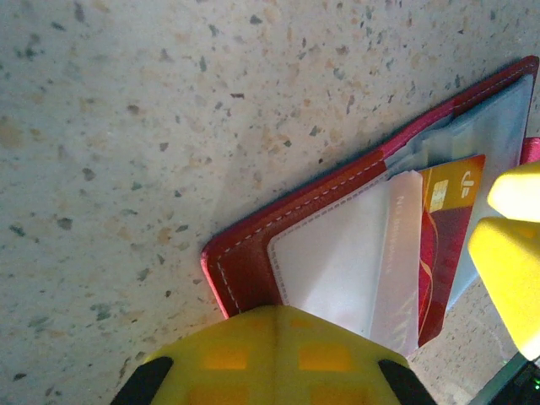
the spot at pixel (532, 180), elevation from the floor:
1.0 inches
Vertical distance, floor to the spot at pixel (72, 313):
0.0 inches
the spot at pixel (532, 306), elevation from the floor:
1.8 inches
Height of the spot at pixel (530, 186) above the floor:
1.0 inches
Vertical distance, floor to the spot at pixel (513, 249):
1.4 inches
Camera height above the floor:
2.5 inches
